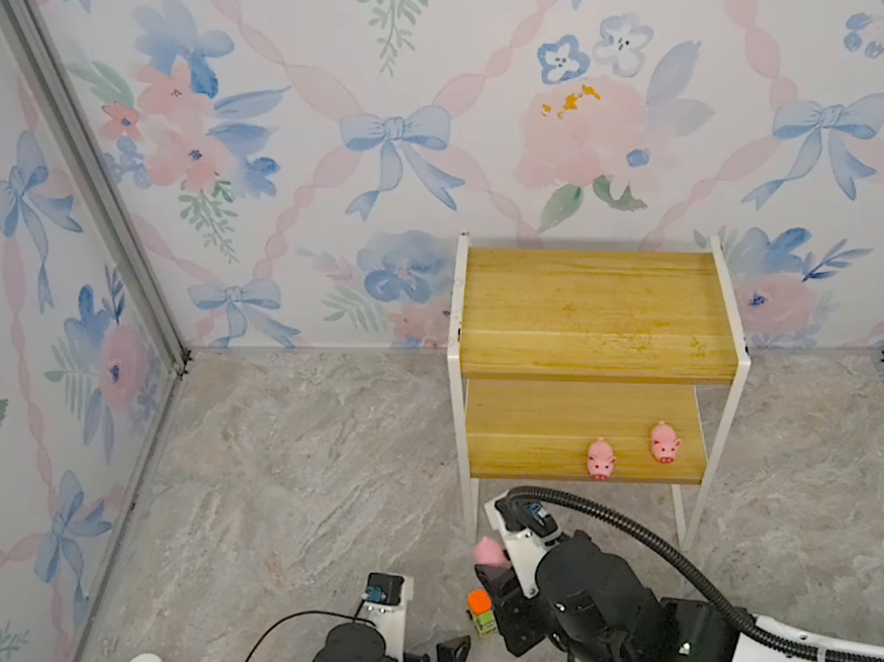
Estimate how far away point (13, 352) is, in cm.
85.1
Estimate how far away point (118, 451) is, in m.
1.10
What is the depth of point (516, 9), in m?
0.86
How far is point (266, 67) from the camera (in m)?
0.91
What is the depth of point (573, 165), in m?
1.01
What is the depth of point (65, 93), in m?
0.90
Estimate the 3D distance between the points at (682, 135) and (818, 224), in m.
0.26
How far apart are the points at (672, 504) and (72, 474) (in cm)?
79.3
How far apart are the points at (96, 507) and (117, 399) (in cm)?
16.0
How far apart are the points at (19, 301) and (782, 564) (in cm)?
98.8
